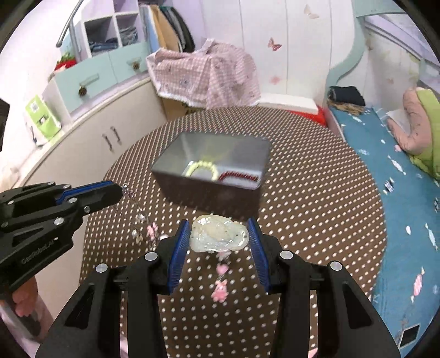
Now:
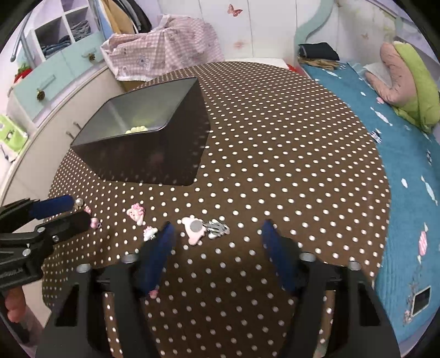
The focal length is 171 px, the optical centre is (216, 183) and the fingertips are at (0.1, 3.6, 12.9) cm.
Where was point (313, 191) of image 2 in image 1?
[328, 238]
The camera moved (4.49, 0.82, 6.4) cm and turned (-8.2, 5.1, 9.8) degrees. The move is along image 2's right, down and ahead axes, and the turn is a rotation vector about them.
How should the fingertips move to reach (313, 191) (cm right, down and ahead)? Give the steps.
Same point in image 1: (328, 238)
Lens distortion: too large to triangulate
Depth ≈ 13.6 cm
Right of the camera ≈ 8.8 cm
Down from the camera ≈ 0.7 cm
From the fingertips = (right, down, depth) - fingertips = (8.8, 0.7, 13.6) - (0.1, 3.6, 12.9) = (8.7, -2.9, 0.7) cm
Between the fingers? no
